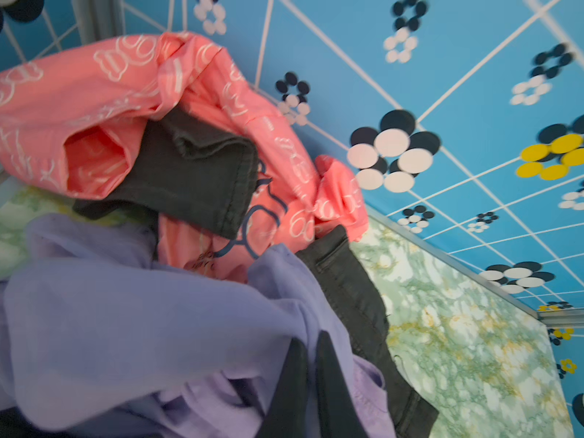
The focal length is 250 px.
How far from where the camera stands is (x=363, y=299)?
1.036 feet

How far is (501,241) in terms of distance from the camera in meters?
0.517

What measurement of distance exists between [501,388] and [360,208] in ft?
1.652

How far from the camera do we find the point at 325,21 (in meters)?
0.293

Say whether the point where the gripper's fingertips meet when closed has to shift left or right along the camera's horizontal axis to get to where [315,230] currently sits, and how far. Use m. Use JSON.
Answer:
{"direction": "right", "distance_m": 0.028}

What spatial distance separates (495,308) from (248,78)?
0.736 meters

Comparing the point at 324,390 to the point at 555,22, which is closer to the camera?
the point at 324,390

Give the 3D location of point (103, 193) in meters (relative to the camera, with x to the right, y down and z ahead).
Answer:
(-0.160, -0.021, 0.218)

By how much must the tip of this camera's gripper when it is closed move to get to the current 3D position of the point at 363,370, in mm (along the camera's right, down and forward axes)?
(72, 104, 168)

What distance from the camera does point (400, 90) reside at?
33.2 centimetres

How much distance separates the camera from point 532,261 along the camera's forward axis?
1.782 feet

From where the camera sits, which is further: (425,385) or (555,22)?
(425,385)

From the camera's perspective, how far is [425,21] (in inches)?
10.42

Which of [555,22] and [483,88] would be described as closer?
[555,22]

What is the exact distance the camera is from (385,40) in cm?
29.1

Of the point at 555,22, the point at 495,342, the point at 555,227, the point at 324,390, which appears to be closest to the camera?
the point at 324,390

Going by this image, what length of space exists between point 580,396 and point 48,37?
1.254 m

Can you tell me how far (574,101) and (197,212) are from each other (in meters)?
0.468

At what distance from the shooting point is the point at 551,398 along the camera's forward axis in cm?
56.6

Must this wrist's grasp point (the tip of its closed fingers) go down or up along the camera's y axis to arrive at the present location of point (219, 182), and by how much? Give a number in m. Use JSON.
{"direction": "up", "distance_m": 0.084}

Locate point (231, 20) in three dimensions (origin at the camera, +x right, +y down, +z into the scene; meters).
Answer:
(-0.080, -0.248, 0.320)

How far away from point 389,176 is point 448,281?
0.280 m

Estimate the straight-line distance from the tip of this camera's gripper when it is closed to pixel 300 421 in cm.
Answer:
3.6

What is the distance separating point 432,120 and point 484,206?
0.227 meters

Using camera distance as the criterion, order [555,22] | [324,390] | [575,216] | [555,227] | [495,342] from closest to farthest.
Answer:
[324,390] → [555,22] → [575,216] → [555,227] → [495,342]

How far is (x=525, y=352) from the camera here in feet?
1.907

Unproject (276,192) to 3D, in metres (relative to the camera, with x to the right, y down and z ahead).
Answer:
(-0.018, -0.033, 0.314)
